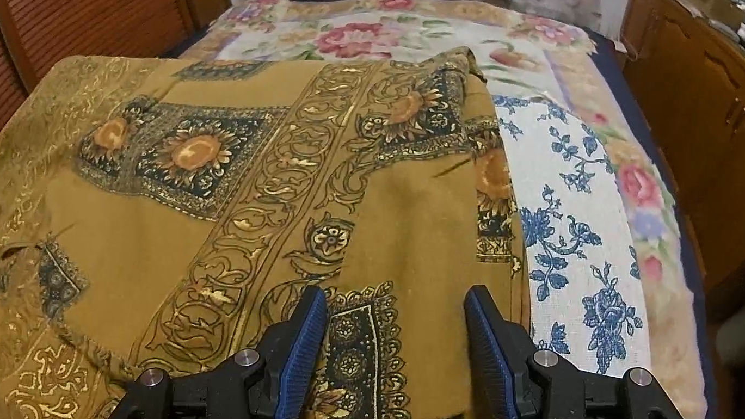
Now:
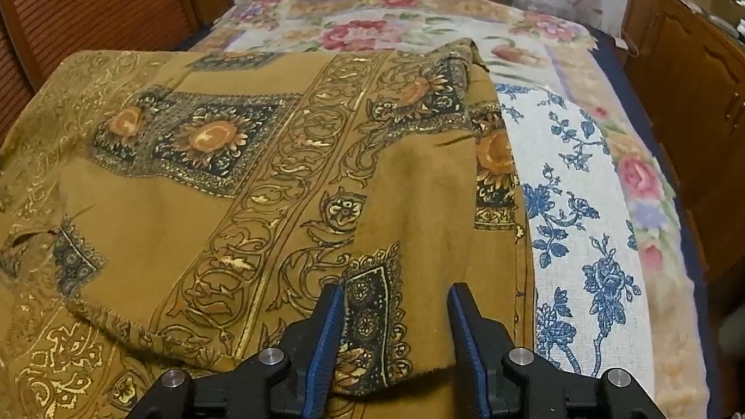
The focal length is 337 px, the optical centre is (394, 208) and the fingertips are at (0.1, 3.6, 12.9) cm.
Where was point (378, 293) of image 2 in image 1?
[365, 333]
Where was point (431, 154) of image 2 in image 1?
[425, 183]
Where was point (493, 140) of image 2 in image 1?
[490, 161]
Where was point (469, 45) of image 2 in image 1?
[465, 55]
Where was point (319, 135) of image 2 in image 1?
[305, 153]
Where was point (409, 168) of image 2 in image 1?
[401, 197]
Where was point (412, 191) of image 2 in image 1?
[404, 222]
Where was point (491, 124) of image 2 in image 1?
[488, 143]
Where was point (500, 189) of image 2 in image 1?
[497, 215]
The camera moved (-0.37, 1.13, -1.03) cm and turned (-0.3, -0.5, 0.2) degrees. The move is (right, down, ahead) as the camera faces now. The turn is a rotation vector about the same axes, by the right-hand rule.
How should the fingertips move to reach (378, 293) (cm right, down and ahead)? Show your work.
Match in image 1: (365, 333)
Lens distortion: too large to triangulate
Depth ≈ 12.2 cm
Right of the camera = (x - centre x) * depth / focal length = (378 - 394) * 12.2 / 337 = -0.6 cm
Down from the camera = (y - centre y) * depth / focal length = (293 - 208) * 12.2 / 337 = 3.1 cm
Offset = (right, down, depth) - fingertips = (-0.6, 3.1, 12.2) - (0.1, 3.6, 12.9) = (-0.7, -0.5, -0.7) cm
Between the fingers? yes
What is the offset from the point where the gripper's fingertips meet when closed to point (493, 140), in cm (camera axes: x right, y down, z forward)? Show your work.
Match in image 1: (490, 161)
Lens distortion: small
Corrected for the turn = (490, 161) rotated by (0.3, 0.5, -0.2) degrees = (493, 159)
Parallax in y = 159 - 140 = 19 px
Pixels from centre = 159 - 208 = -49 px
Depth = (focal length * move down - pixels from centre * move ahead) / parallax = (337 * 1.13 - (-49) * (-1.03)) / 19 = (380.81 - 50.47) / 19 = 330.34 / 19 = 17.4 cm
Right of the camera ≈ 5.3 cm
Down from the camera ≈ -3.6 cm
Offset = (right, down, depth) - fingertips = (5.3, -3.6, 17.4) - (0.1, 3.6, 12.9) = (5.2, -7.2, 4.5) cm
Between the fingers? no
